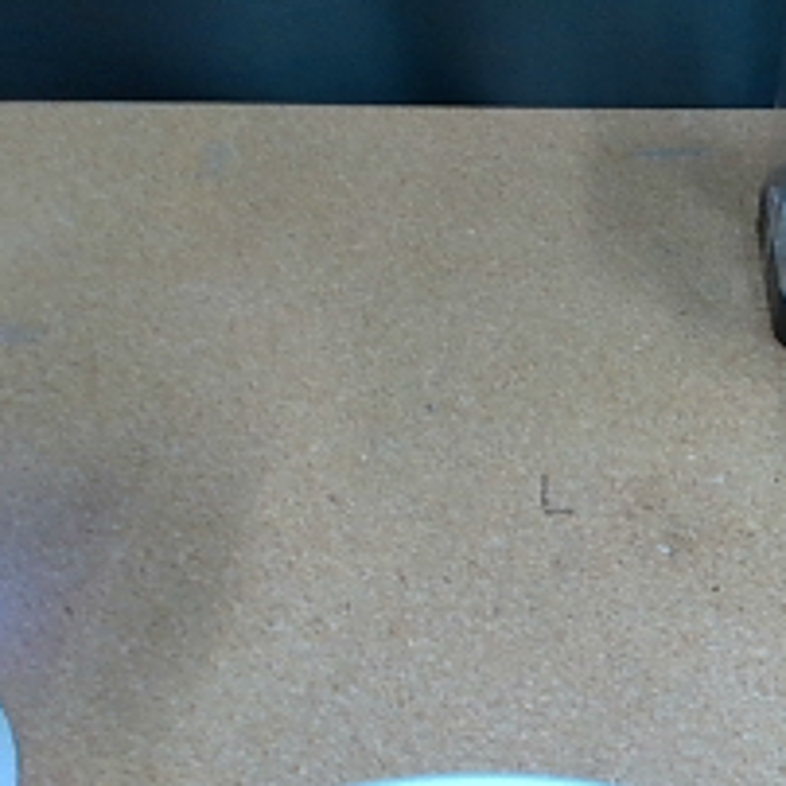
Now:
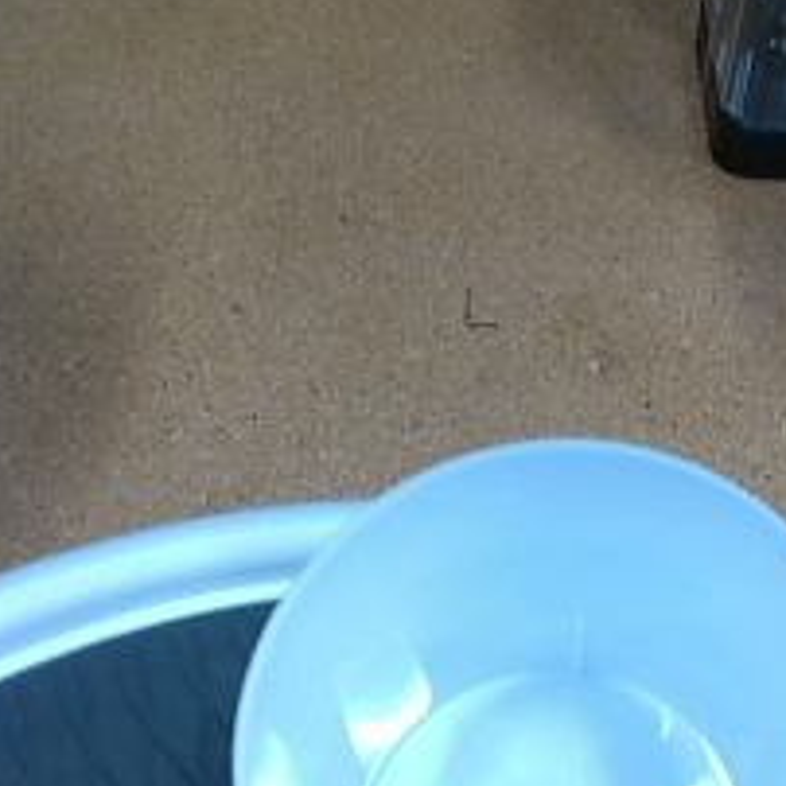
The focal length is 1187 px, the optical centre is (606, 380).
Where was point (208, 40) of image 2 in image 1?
[307, 235]
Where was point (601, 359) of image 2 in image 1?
[670, 543]
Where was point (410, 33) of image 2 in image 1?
[490, 221]
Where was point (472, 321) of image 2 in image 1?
[549, 506]
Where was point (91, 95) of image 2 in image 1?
[202, 292]
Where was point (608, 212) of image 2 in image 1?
[676, 393]
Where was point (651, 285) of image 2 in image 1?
[717, 468]
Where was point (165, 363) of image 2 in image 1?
[268, 554]
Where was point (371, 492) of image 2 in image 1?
[456, 681]
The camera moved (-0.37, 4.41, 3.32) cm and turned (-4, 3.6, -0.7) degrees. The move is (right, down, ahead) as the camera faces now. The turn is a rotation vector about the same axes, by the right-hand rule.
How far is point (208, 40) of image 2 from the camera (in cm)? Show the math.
Same point in image 1: (307, 235)
Lens distortion: small
Corrected for the turn = (307, 235) rotated by (4, -3.6, 0.7) degrees = (225, 142)
Shift in y = 142 − 40 = 102 px
Pixels from centre = 142 − 380 = -238 px
Depth = (focal length × move down − pixels from centre × move ahead) / shift = (1187 × 4.41 − (-238) × 3.32) / 102 = (5234.67 − (-790.16)) / 102 = 6024.83 / 102 = 59.1 cm
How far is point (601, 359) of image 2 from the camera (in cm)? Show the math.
Same point in image 1: (670, 543)
Lens distortion: small
Corrected for the turn = (670, 543) rotated by (4, -3.6, 0.7) degrees = (594, 459)
Shift in y = 459 − 359 = 100 px
Pixels from centre = 459 − 380 = 79 px
Depth = (focal length × move down − pixels from centre × move ahead) / shift = (1187 × 4.41 − 79 × 3.32) / 100 = (5234.67 − 262.28) / 100 = 4972.39 / 100 = 49.7 cm
